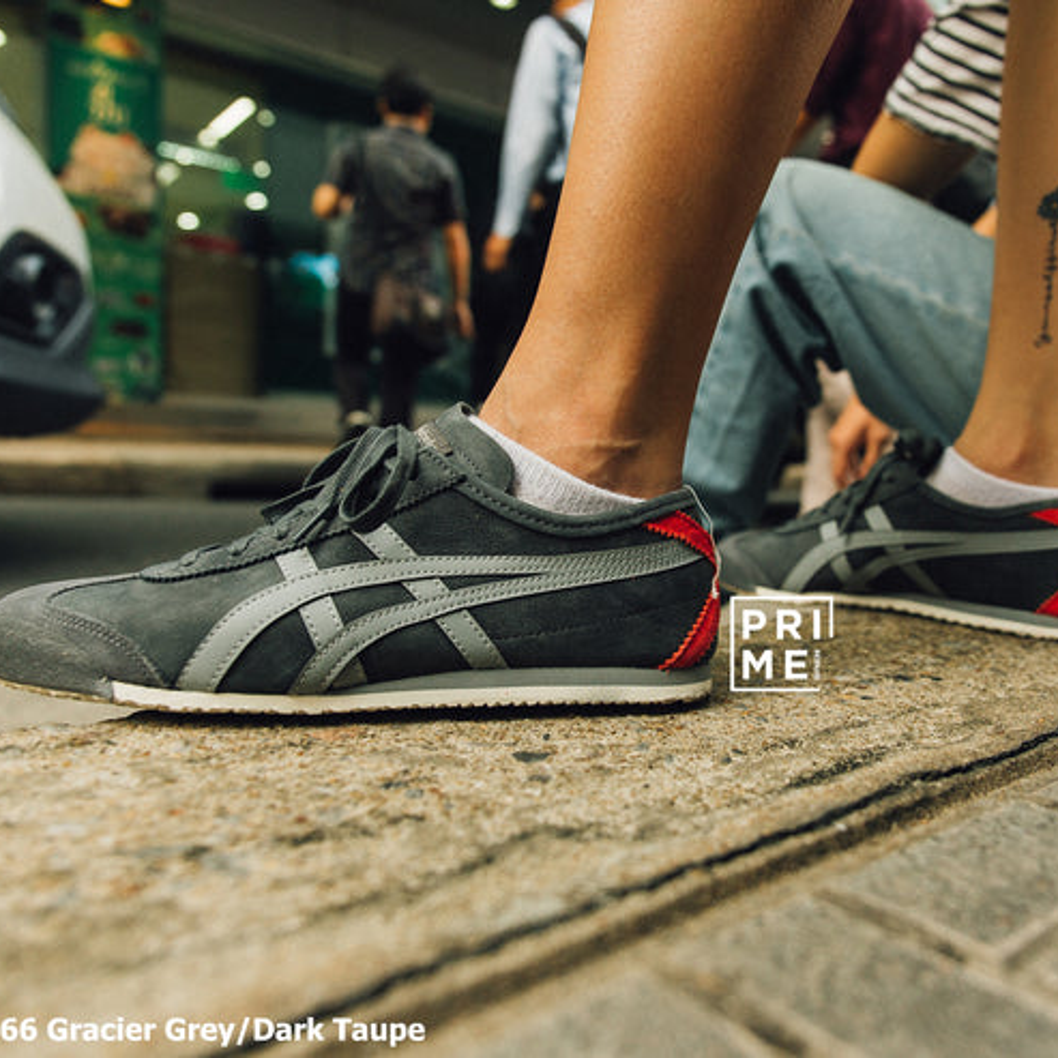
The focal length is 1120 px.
the shoe toe cap seen at (x=56, y=647) camera depth - 16 inches
direct distance the surface at (x=1009, y=451)–the grey sneaker seen at (x=387, y=601) - 13 inches
the white ankle sock seen at (x=554, y=481)–the shoe toe cap seen at (x=56, y=647) distance - 7 inches
